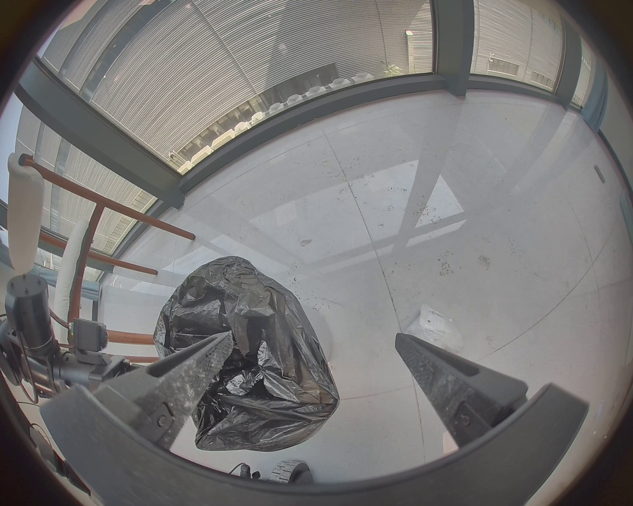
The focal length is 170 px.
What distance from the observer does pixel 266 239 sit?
1.613 ft

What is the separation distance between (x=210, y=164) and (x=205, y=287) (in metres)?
0.761

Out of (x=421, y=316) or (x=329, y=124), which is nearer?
(x=421, y=316)

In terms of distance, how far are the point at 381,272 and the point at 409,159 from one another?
35.1cm

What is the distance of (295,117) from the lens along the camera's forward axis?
58.4 centimetres

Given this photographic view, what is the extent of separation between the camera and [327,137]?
54.3cm

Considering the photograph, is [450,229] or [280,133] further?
[280,133]

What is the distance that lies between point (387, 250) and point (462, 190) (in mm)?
282

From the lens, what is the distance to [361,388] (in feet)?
1.018

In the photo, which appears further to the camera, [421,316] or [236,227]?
[236,227]

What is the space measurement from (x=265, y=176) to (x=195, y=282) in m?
0.506

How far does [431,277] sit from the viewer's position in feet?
1.101

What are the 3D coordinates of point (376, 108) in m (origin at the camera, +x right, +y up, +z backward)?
(0.240, 0.569, -0.523)

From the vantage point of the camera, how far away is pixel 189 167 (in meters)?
0.705

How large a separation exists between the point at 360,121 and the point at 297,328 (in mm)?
698

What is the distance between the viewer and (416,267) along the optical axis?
1.156ft

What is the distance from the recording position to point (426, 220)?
372 mm

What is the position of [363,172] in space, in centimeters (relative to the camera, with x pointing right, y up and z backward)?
(14.1, 23.5, -45.8)

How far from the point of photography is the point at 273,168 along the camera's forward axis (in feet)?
1.884

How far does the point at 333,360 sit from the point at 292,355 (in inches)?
11.12

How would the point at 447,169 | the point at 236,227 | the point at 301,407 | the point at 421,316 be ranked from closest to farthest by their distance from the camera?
the point at 301,407 → the point at 421,316 → the point at 447,169 → the point at 236,227

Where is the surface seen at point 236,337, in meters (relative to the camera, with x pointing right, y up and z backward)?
(-0.068, -0.072, -0.131)

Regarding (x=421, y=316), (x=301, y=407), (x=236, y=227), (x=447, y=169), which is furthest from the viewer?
(x=236, y=227)
